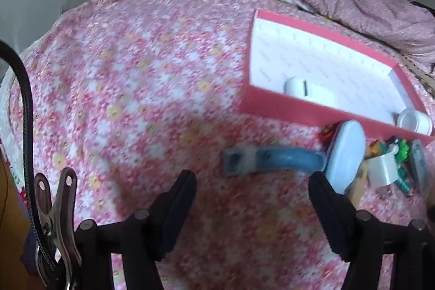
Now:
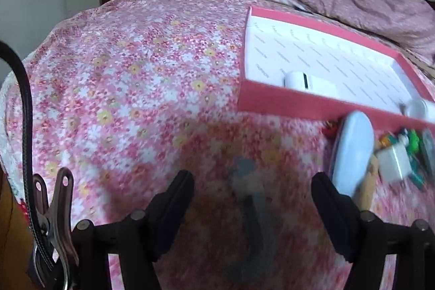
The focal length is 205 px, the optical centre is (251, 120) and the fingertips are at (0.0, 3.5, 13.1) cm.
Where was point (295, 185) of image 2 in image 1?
[290, 185]
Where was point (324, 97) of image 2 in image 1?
[322, 105]
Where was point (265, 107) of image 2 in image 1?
[266, 111]
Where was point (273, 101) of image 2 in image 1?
[274, 106]
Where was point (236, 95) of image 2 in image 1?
[240, 97]
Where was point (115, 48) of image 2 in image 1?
[122, 42]
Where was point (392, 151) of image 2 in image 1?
[381, 158]
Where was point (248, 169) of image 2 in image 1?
[249, 168]
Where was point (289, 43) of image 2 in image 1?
[292, 47]
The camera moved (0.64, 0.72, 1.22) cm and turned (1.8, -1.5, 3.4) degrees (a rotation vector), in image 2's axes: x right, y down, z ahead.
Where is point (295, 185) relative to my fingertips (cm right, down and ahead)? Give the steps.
Match in image 1: (290, 185)
Lens distortion: small
Corrected for the turn = (290, 185) rotated by (-1.8, 1.5, -3.4) degrees = (300, 190)
Parallax in x = 300 - 295 = 5 px, too small to triangulate
Depth ≈ 13.5 cm
Right of the camera ≈ 3.1 cm
Down from the camera ≈ 4.5 cm
Offset = (right, down, depth) - fingertips = (3.1, 4.5, 13.5) - (0.0, 3.5, 13.1) = (3.1, 1.0, 0.4) cm
Would the fingertips close on that exact spot? maybe
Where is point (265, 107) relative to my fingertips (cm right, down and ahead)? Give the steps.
Match in image 1: (266, 111)
Lens distortion: small
Corrected for the turn = (266, 111) rotated by (-1.8, 1.5, -3.4) degrees = (271, 116)
Parallax in y = 116 - 107 = 9 px, too small to triangulate
Depth ≈ 16.6 cm
Right of the camera = (x - centre x) · depth / focal length = (265 - 251) · 16.6 / 205 = 1.1 cm
Down from the camera = (y - centre y) · depth / focal length = (107 - 120) · 16.6 / 205 = -1.1 cm
Offset = (right, down, depth) - fingertips = (1.1, -1.1, 16.6) - (0.0, 3.5, 13.1) = (1.1, -4.6, 3.5) cm
Would the fingertips close on that exact spot? no
